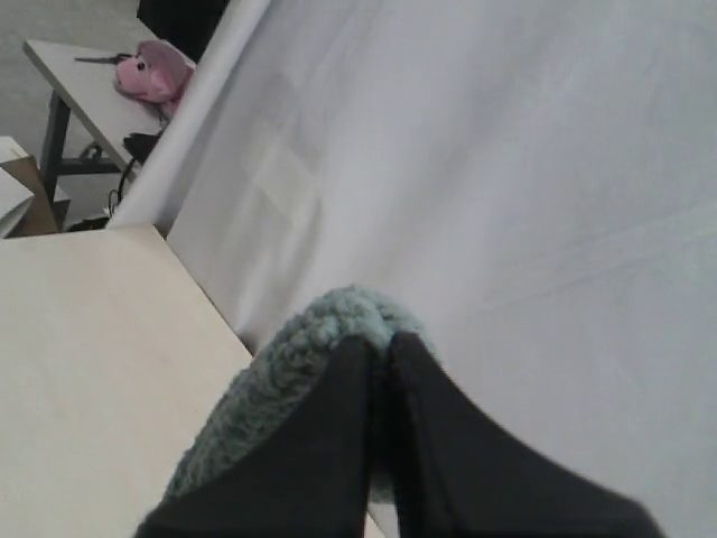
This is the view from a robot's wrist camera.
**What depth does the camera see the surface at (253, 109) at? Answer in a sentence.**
The camera sees the surface at (253, 109) at a depth of 744 mm.

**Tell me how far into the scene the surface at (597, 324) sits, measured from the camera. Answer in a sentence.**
In this image, the depth of the surface at (597, 324) is roughly 515 mm.

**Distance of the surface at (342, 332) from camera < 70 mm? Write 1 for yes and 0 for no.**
0

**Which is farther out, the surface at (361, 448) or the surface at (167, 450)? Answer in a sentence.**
Of the surface at (361, 448) and the surface at (167, 450), the camera is farther from the surface at (167, 450).

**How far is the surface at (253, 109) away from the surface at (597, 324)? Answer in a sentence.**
The Euclidean distance from the surface at (253, 109) to the surface at (597, 324) measures 500 mm.

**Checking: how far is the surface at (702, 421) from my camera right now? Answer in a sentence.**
The distance between the lens and the surface at (702, 421) is 472 mm.

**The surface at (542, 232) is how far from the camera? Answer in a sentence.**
The range from the camera to the surface at (542, 232) is 534 mm.

